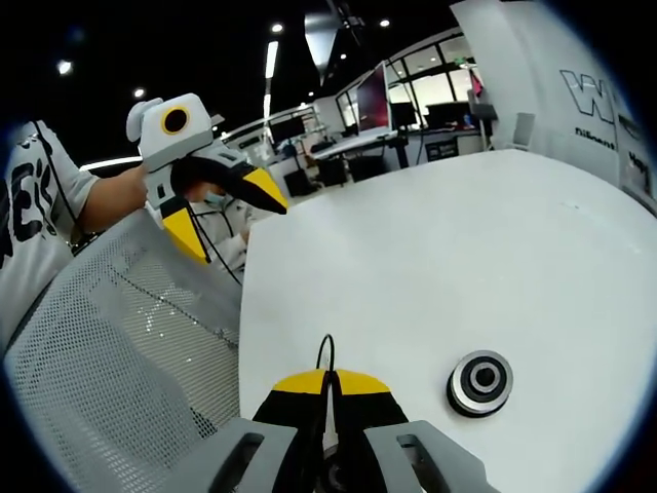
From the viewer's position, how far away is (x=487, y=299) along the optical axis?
154mm

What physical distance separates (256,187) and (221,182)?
49 millimetres

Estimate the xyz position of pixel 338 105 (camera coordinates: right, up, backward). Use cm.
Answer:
(16.7, 359.2, -406.9)

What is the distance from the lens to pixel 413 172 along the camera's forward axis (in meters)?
0.541

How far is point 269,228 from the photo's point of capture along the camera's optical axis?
459 mm

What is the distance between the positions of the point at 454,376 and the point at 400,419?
2.73 inches

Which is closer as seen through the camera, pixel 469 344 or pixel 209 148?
pixel 469 344

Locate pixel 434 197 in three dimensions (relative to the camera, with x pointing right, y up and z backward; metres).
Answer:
(0.192, 0.117, -0.357)

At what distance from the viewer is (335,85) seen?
361.1cm

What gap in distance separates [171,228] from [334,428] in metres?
0.172

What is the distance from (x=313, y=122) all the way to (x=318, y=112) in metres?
0.290

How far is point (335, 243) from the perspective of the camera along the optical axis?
1.021 feet

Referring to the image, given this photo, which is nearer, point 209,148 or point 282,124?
point 209,148

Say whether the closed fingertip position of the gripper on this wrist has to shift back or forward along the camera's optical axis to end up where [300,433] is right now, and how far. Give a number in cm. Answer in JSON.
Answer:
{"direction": "back", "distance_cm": 7.5}

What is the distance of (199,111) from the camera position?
14.8 centimetres

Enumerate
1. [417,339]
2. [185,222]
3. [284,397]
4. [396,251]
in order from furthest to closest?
[396,251] → [417,339] → [185,222] → [284,397]

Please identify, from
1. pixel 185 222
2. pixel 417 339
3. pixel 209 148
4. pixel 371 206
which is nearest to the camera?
pixel 185 222

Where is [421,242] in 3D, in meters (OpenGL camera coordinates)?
(0.112, 0.023, -0.253)

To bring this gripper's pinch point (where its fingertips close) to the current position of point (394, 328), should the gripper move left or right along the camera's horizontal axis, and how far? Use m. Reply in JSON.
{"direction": "right", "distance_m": 0.048}

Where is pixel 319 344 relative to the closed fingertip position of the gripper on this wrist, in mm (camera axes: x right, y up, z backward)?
(-13, -9, -49)

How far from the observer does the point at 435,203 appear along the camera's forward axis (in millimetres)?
335

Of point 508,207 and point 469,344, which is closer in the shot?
point 469,344

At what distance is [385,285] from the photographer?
0.695 feet

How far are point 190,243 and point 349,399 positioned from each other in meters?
0.127

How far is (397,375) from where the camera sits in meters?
0.131

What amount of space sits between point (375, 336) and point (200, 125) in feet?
0.850

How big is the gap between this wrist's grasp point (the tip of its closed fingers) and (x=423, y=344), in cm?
6.8
